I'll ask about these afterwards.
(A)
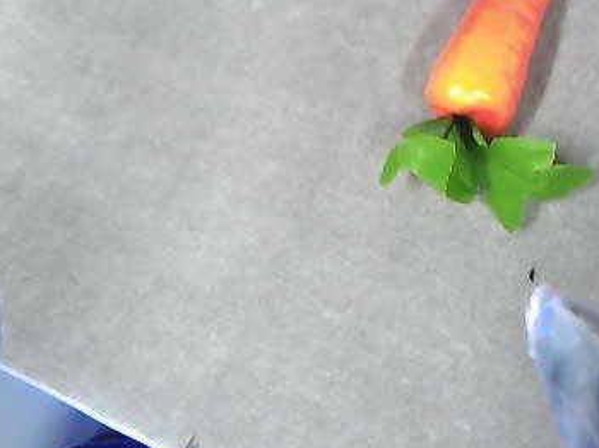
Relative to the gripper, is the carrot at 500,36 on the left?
No.
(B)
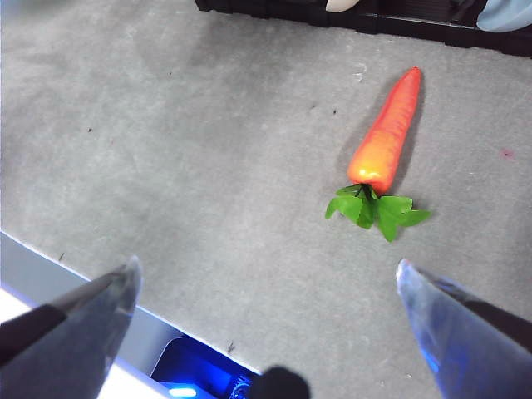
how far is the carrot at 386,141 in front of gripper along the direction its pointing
Approximately 20.5 cm.
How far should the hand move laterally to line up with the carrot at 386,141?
9.9 cm right.
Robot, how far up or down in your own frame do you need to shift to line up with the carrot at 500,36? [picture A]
0.2 cm up.
